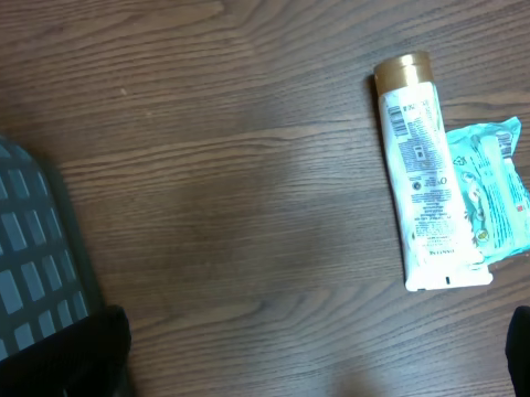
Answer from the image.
Of the gold cap at (404, 71) or the teal packet at (502, 214), which would a left-moving sweep hit last?
Answer: The gold cap
If the gold cap at (404, 71) slides left in the image, does the sideways gap between it and the teal packet at (502, 214) get smaller?
Answer: No
Rotate this image 180 degrees: would the gold cap at (404, 71) then appear higher than the teal packet at (502, 214)?
Answer: No
